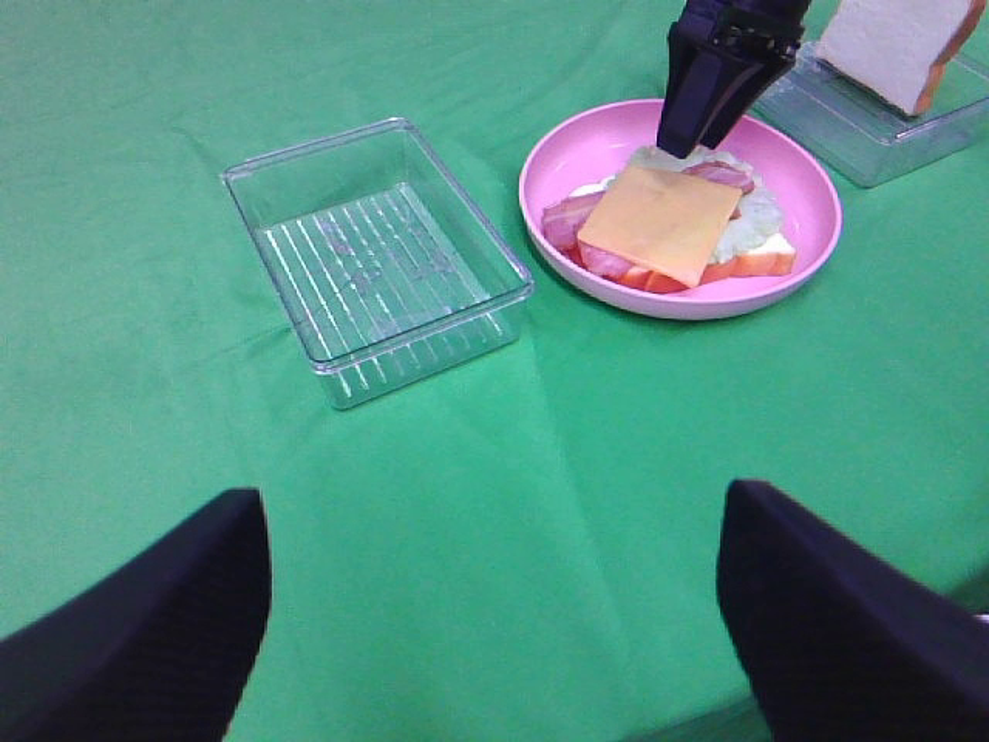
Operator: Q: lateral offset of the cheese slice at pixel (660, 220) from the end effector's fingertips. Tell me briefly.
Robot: Best guess: 11.4 centimetres right.
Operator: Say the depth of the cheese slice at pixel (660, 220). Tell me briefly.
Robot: Close to 49.3 centimetres.
